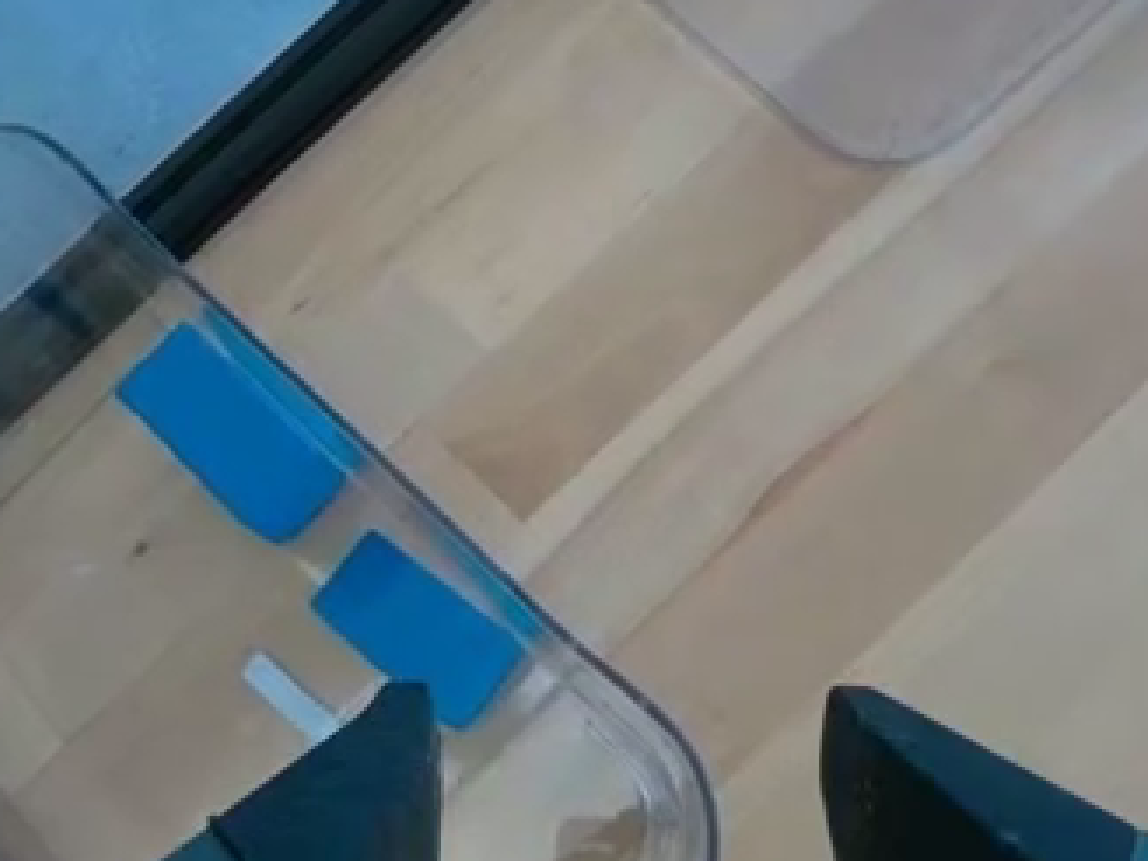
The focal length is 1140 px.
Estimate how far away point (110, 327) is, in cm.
38.3
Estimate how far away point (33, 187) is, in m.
0.303
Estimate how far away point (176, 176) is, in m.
0.377
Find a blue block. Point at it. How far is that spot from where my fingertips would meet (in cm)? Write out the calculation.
Where the fingertips would meet: pixel (629, 751), depth ≈ 11.0 cm
Blue block: pixel (386, 607), depth ≈ 33.1 cm
Ahead = object depth - fingertip depth = 33.1 - 11.0 = 22.1 cm
Right of the fingertips ≈ -5.0 cm
Down from the fingertips ≈ -0.3 cm
Distance = sqrt(ahead^2 + right^2 + down^2) = sqrt(22.1^2 + (-5.0)^2 + (-0.3)^2) = 22.7 cm
